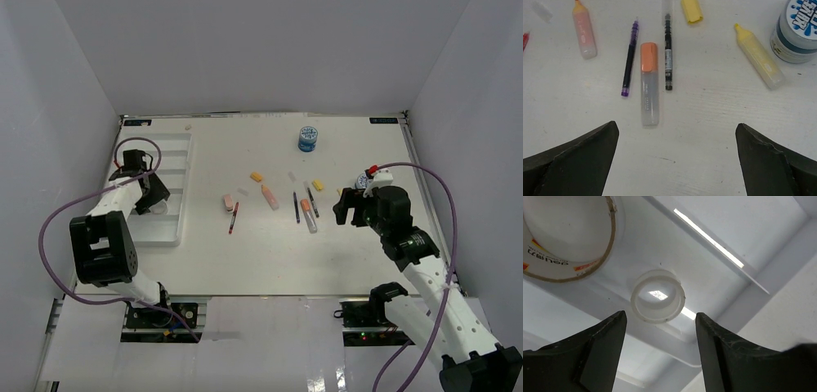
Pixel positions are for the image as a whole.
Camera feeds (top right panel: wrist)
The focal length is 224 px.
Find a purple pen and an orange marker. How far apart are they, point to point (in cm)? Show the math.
Purple pen: at (629, 58), depth ≈ 32.6 cm
Orange marker: at (650, 83), depth ≈ 31.1 cm
Difference across the image ≈ 5.1 cm
Depth difference = 32.6 - 31.1 = 1.5 cm
Straight-line distance = √(difference across the image² + depth difference²) = √(5.1² + 1.5²) = 5.3 cm
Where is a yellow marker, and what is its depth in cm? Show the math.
Location: (759, 58)
Edges: (735, 24), (779, 86)
Size in pixels = √((779 - 735)² + (86 - 24)²) = 76 px
Real size ≈ 10.3 cm
Depth = focal length · real size / size in pixels = 224 · 10.3 / 76 = 30.4 cm
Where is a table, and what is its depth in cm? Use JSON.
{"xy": [691, 186], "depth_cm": 29.3}
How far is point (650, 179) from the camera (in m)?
0.304
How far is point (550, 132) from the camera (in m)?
0.341
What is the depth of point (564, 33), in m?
0.360
